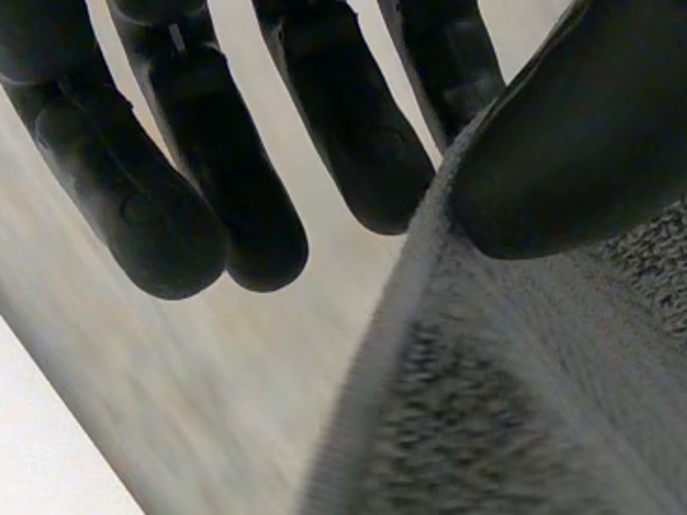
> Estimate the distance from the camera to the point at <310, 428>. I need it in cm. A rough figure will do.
65
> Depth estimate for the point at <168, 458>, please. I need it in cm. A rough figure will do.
67
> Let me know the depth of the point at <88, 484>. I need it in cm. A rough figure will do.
63
